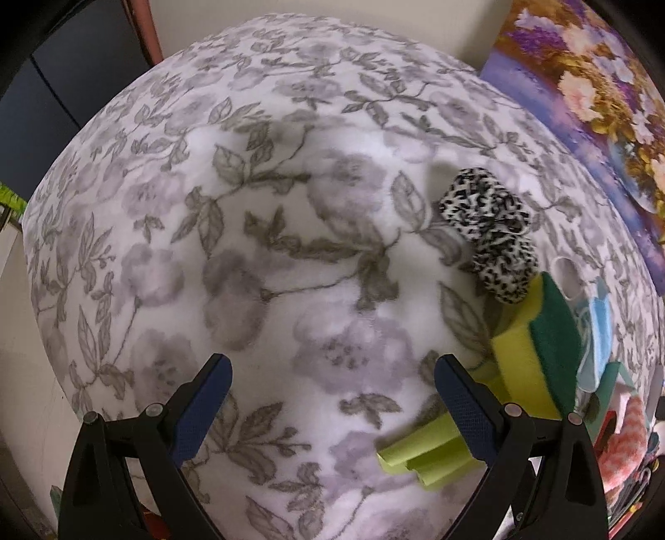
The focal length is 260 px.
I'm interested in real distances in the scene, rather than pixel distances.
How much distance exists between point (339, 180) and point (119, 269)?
0.634 feet

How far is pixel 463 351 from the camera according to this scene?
151 millimetres

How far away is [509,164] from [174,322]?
31.4 cm

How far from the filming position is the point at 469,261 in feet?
0.55

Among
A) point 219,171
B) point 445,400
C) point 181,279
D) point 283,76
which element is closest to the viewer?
point 445,400

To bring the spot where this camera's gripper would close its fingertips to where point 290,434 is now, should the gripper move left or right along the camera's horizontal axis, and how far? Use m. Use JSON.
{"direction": "left", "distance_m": 0.024}

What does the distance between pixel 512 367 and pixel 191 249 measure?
8.39 inches

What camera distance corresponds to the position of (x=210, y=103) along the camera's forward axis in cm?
20.7

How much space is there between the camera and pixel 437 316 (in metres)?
0.16

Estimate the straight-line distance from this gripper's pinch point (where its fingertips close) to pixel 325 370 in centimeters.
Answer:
2.2

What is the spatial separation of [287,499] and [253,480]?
0.03 m

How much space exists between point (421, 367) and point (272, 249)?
122 mm

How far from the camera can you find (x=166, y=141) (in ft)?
0.63

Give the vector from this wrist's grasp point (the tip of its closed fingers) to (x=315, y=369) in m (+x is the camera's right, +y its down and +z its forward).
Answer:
(-0.009, 0.015, 0.016)

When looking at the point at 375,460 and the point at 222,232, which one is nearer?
the point at 375,460

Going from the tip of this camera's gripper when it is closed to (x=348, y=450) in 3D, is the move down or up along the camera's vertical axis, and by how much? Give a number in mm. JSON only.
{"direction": "down", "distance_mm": 67}

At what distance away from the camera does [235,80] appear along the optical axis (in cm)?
22.0

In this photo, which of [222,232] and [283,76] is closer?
[222,232]

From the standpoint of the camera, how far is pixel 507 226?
13.7 centimetres

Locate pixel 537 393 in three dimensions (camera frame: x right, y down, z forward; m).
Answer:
(0.104, 0.055, 0.089)

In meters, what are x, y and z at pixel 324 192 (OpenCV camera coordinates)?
(-0.005, -0.067, 0.176)

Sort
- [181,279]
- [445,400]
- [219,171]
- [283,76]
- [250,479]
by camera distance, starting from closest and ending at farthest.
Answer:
[445,400]
[250,479]
[181,279]
[219,171]
[283,76]

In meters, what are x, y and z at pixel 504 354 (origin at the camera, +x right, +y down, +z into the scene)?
(0.090, 0.036, 0.107)

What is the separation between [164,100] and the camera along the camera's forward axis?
215mm

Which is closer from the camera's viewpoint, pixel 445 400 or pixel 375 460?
pixel 445 400

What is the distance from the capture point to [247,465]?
12.8 centimetres

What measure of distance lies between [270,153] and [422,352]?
18.7 centimetres
